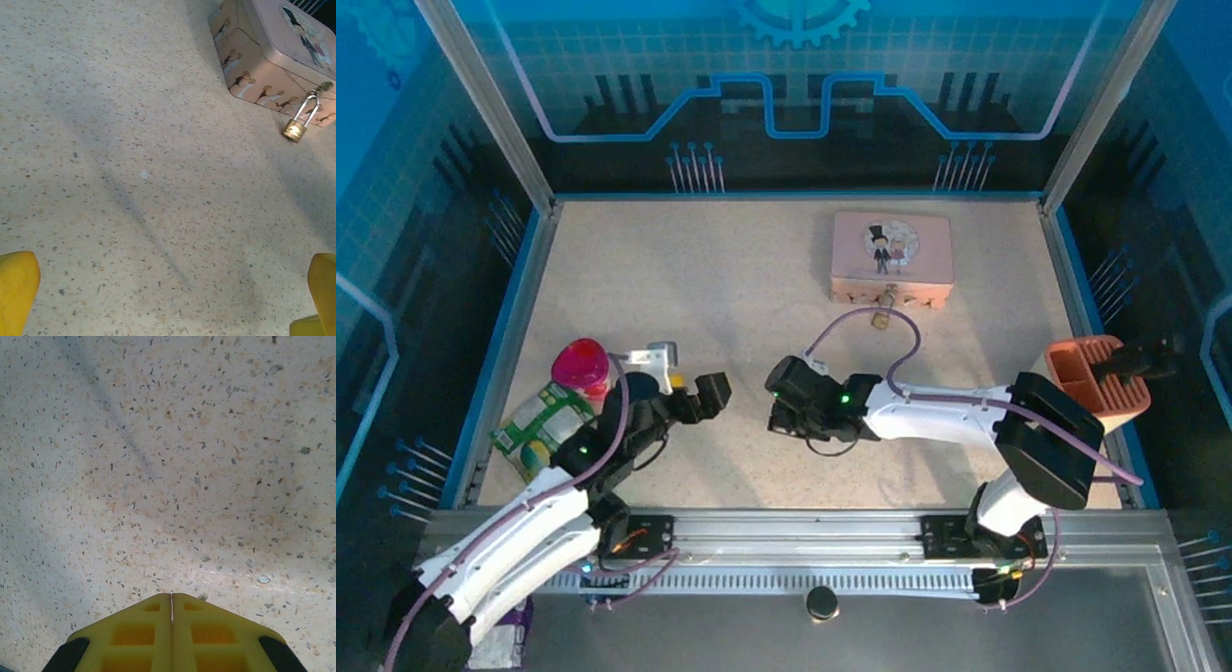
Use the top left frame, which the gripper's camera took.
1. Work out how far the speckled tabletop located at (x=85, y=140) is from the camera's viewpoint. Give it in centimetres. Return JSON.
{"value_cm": 23.9}
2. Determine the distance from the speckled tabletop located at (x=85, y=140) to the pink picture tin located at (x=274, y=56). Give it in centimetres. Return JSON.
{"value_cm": 25.2}
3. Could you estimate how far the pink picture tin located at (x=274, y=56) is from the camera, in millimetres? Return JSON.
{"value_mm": 335}
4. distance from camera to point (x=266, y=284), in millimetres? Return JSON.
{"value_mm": 267}
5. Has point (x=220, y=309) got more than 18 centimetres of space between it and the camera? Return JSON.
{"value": true}
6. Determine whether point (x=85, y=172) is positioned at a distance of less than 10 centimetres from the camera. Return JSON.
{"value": false}
